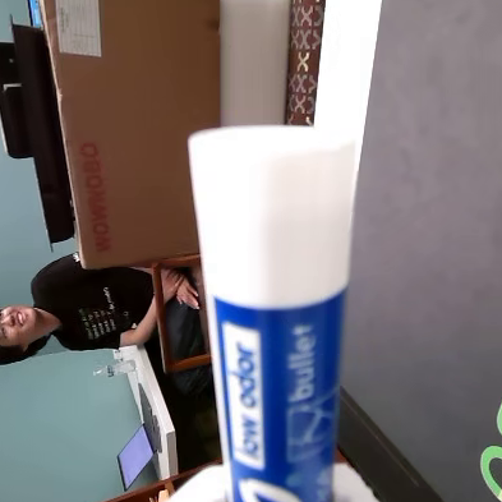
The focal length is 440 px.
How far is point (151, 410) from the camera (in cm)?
174.7
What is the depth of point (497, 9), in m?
0.23
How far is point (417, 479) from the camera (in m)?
0.36
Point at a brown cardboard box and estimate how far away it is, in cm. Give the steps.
Pixel: (133, 40)
Edges: (60, 118), (219, 118)
Apparent size = 219 - 60 = 159 px
Actual size ≈ 21.3 cm
Depth = focal length × actual size / apparent size = 440 × 21.3 / 159 = 58.9 cm
